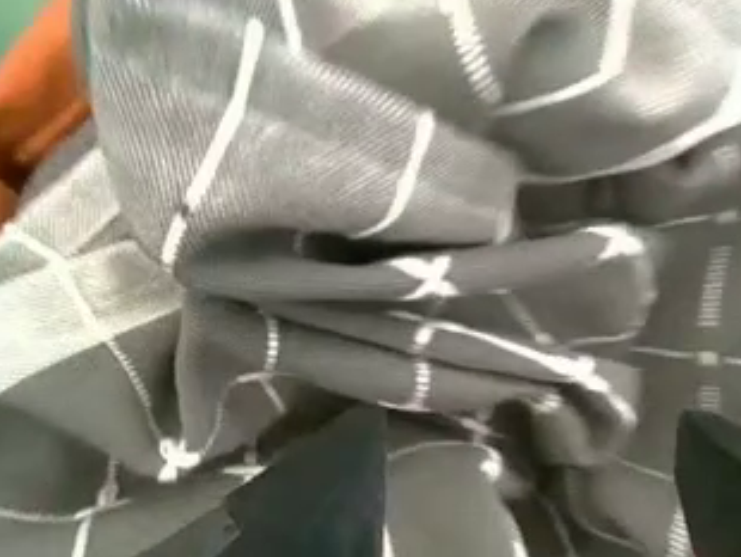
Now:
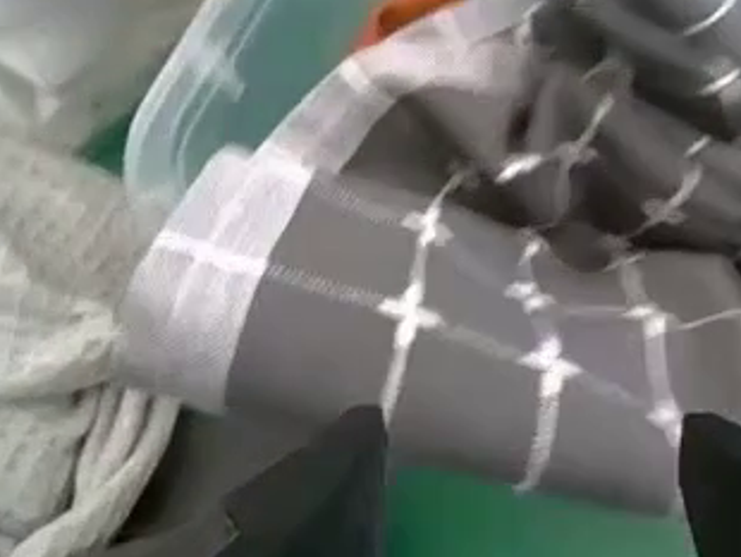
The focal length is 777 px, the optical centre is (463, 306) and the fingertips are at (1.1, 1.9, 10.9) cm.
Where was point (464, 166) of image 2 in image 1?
[106, 469]
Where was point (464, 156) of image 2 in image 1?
[104, 464]
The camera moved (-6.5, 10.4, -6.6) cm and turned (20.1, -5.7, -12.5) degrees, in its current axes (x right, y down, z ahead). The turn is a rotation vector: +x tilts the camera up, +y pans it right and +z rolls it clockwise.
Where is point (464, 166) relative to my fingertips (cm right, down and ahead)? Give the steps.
Same point in image 1: (106, 469)
Lens distortion: small
Without the rotation = (106, 469) rotated by (-20.1, 5.7, 12.5) degrees = (98, 686)
Shift in y = 686 − 166 = 520 px
Pixels from centre = 686 − 306 = 380 px
Depth = (focal length × move down − pixels from centre × move ahead) ÷ shift = (777 × 10.4 − 380 × (-6.6)) ÷ 520 = (8080.8 − (-2508)) ÷ 520 = 10588.8 ÷ 520 = 20.4 cm
Right of the camera = (x − centre x) × depth ÷ focal length = (464 − 463) × 20.4 ÷ 777 = 0.0 cm
Down from the camera = (y − centre y) × depth ÷ focal length = (166 − 306) × 20.4 ÷ 777 = -3.7 cm
Offset = (right, down, depth) − fingertips = (0.0, -3.7, 20.4) − (1.1, 1.9, 10.9) = (-1.1, -5.6, 9.5) cm
Between the fingers? no
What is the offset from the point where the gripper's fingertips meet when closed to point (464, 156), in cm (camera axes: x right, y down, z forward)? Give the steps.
Same point in image 1: (104, 464)
Lens distortion: small
Without the rotation = (104, 464) rotated by (-20.1, 5.7, 12.5) degrees = (98, 680)
Shift in y = 680 − 156 = 524 px
Pixels from centre = 680 − 306 = 374 px
Depth = (focal length × move down − pixels from centre × move ahead) ÷ shift = (777 × 10.4 − 374 × (-6.6)) ÷ 524 = (8080.8 − (-2468.4)) ÷ 524 = 10549.2 ÷ 524 = 20.1 cm
Right of the camera = (x − centre x) × depth ÷ focal length = (464 − 463) × 20.1 ÷ 777 = 0.0 cm
Down from the camera = (y − centre y) × depth ÷ focal length = (156 − 306) × 20.1 ÷ 777 = -3.9 cm
Offset = (right, down, depth) − fingertips = (0.0, -3.9, 20.1) − (1.1, 1.9, 10.9) = (-1.1, -5.8, 9.2) cm
Between the fingers? no
